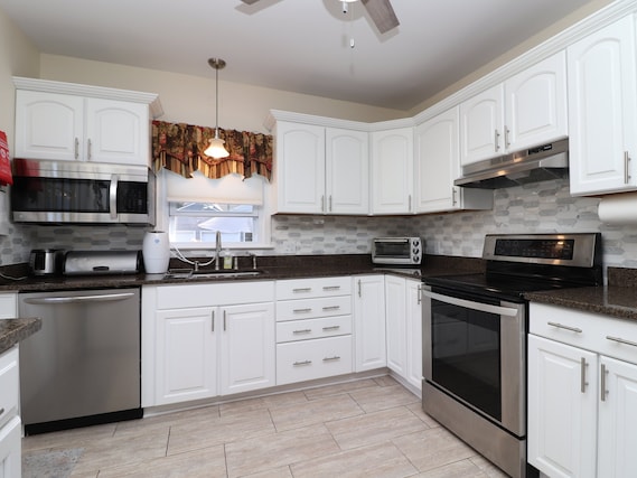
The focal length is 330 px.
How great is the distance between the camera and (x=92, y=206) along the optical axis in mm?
2382

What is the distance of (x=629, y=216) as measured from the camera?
1.54m

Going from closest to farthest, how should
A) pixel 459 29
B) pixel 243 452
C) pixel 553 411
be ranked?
pixel 553 411, pixel 243 452, pixel 459 29

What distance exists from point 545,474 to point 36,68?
4.10 metres

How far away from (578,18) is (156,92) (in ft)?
10.2

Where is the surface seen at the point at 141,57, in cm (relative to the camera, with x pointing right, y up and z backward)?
(-139, 143, -269)

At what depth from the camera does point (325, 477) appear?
5.46 ft

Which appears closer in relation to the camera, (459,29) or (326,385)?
(459,29)

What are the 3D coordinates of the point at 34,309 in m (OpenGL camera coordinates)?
(-1.68, -0.42, -2.05)

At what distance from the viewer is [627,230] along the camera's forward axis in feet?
5.58

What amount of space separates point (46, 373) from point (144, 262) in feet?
2.89

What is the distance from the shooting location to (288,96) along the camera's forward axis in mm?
3245

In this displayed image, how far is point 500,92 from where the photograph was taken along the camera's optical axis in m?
2.07

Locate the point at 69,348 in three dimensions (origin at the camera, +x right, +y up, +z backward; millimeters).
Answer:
(-1520, -674, -2114)

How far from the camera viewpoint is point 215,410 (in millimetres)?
2378

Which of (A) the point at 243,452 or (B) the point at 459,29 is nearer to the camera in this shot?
(A) the point at 243,452

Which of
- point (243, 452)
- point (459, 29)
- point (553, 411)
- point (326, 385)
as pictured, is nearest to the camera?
point (553, 411)

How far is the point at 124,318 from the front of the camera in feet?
7.23

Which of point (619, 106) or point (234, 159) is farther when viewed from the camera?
point (234, 159)

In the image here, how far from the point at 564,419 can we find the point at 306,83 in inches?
118

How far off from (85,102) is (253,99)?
1.31m

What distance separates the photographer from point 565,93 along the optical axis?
5.53 ft

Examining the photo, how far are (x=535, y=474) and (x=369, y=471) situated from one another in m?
0.80
